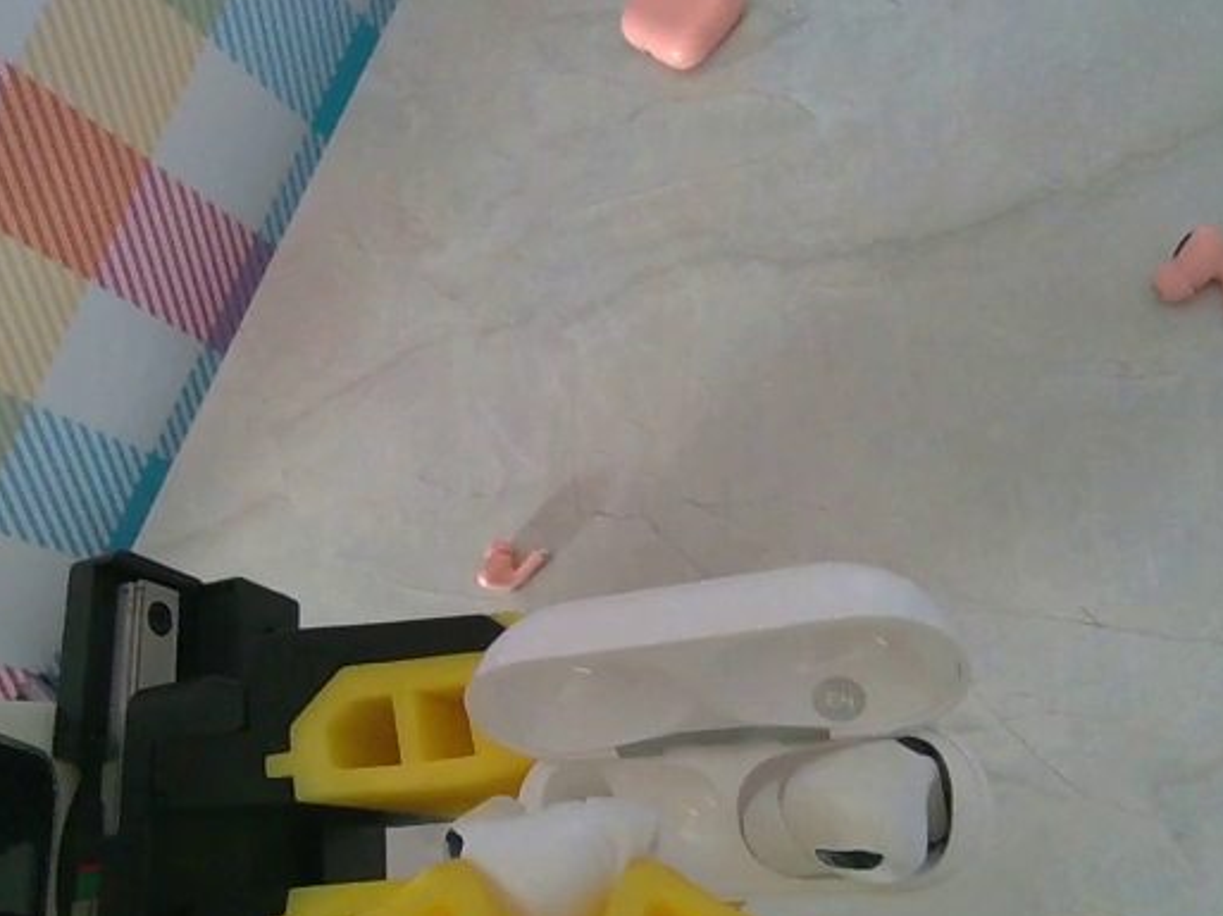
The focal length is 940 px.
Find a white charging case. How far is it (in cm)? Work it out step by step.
Pixel: (678, 697)
Endpoints: (530, 773), (943, 713)
Size in pixels = √((943 − 530)² + (773 − 713)²) = 417 px
Real size ≈ 5.4 cm
Depth = focal length × real size / size in pixels = 940 × 5.4 / 417 = 12.2 cm
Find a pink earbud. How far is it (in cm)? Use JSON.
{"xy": [1207, 258], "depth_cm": 27.7}
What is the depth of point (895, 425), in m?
0.33
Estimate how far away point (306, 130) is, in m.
0.67
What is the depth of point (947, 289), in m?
0.34
